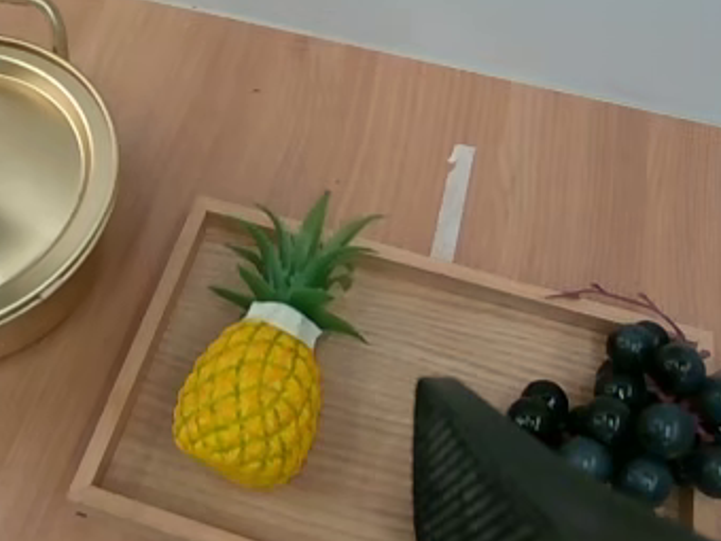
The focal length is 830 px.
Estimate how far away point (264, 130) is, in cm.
47.6
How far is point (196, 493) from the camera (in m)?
0.36
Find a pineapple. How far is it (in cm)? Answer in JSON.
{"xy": [247, 410], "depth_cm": 32.1}
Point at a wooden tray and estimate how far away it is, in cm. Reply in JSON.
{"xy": [331, 529], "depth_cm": 34.9}
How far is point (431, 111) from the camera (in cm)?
48.3
